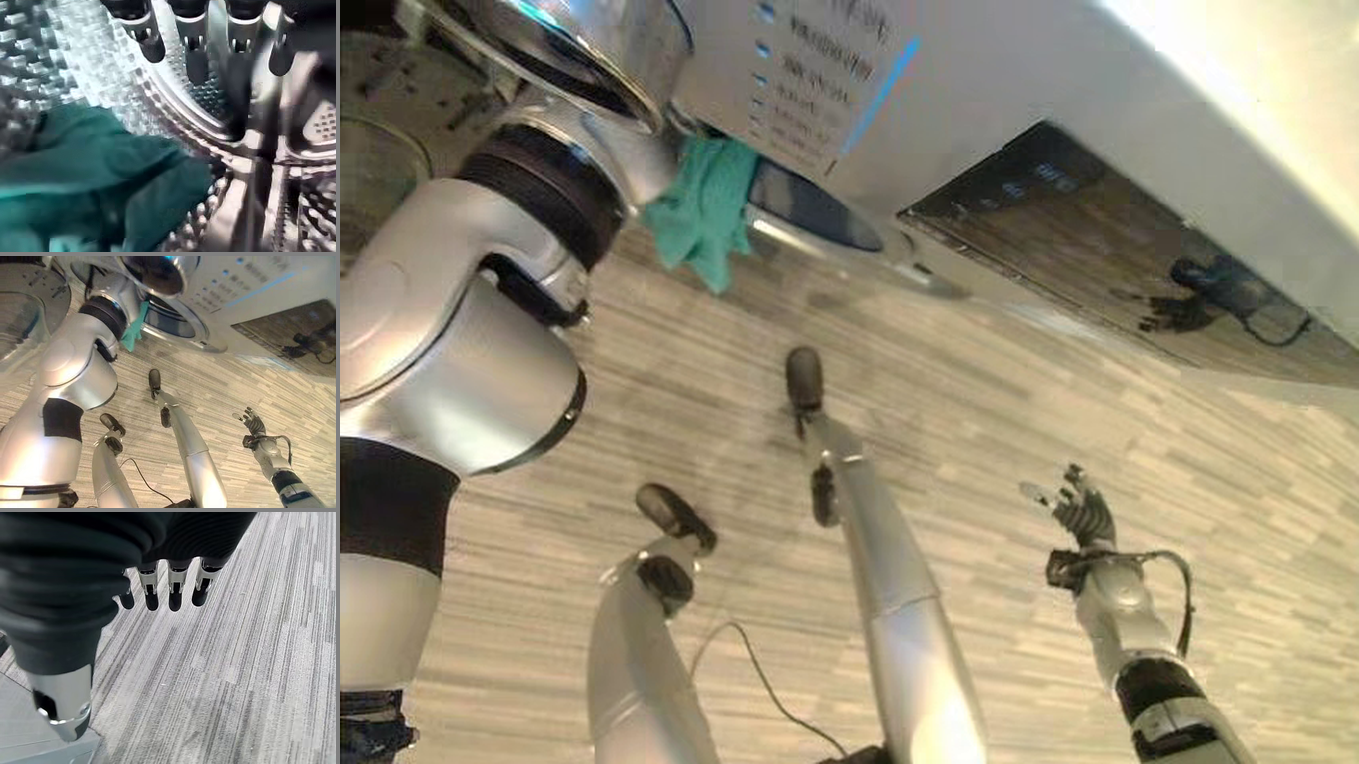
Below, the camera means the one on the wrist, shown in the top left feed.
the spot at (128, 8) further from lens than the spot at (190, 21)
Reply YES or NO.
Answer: NO
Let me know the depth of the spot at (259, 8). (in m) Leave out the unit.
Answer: 0.123
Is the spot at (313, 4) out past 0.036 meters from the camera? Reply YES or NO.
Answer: YES
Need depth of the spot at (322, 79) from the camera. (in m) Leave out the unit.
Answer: 0.077
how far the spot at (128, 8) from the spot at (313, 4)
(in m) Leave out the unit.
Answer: 0.074
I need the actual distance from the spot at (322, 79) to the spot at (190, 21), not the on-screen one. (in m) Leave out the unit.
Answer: 0.088
